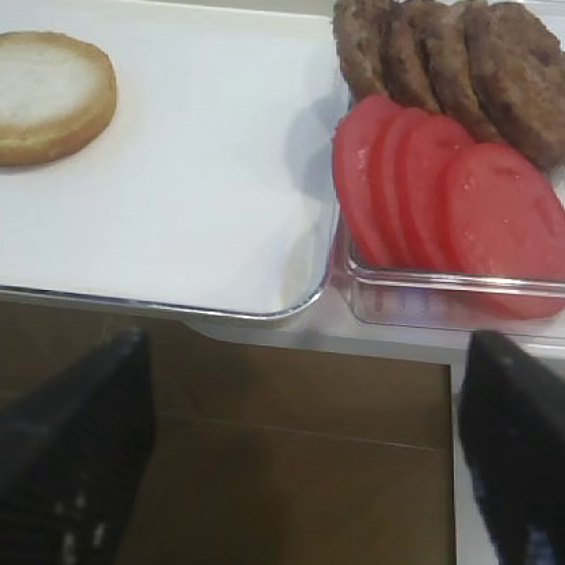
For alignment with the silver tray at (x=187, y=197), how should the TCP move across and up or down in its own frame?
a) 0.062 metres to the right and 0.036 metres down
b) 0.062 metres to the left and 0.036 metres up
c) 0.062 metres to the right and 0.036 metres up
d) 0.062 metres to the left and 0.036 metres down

d) 0.062 metres to the left and 0.036 metres down

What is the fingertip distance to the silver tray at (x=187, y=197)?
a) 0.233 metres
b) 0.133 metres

a) 0.233 metres

